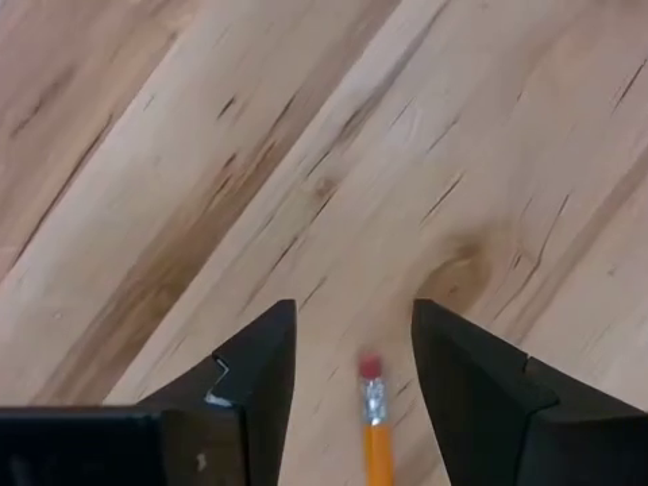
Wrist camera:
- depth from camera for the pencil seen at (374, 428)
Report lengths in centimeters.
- Around 13.7 cm.
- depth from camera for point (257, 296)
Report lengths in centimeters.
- Around 13.4 cm.
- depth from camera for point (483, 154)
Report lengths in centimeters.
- Around 13.4 cm.
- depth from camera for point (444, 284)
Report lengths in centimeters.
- Around 13.7 cm.
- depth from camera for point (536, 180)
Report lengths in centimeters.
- Around 13.6 cm.
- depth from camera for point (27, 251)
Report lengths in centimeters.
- Around 12.8 cm.
